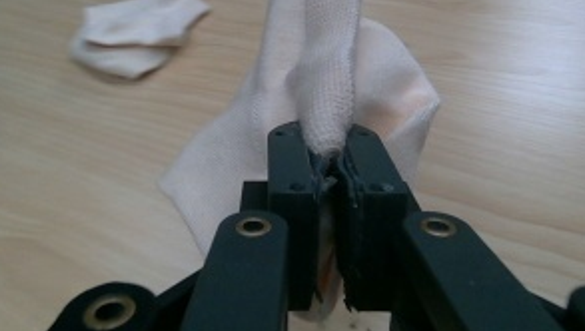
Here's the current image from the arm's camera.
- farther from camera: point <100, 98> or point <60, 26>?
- point <60, 26>
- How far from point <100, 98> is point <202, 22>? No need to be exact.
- 10 centimetres
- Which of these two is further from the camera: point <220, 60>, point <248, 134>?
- point <220, 60>
